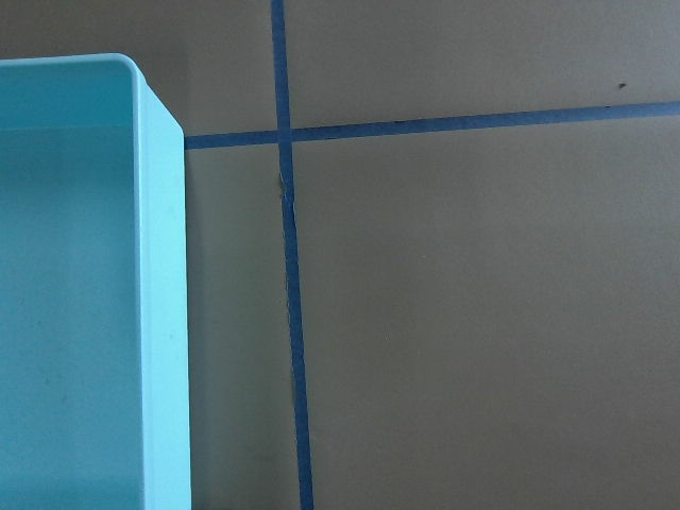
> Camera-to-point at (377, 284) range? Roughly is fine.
377 mm.
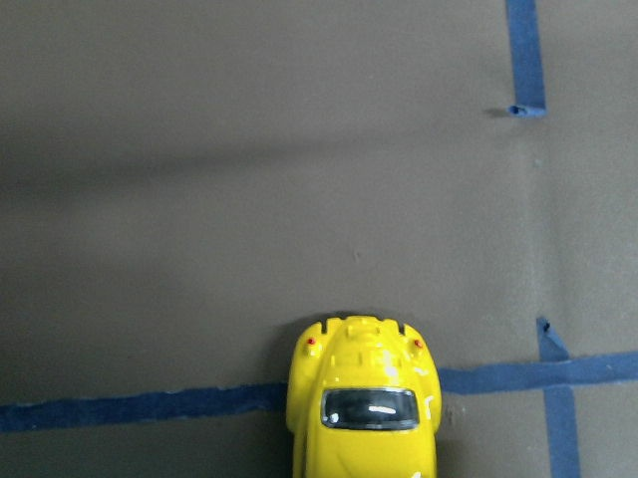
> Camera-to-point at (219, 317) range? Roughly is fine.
160 mm.
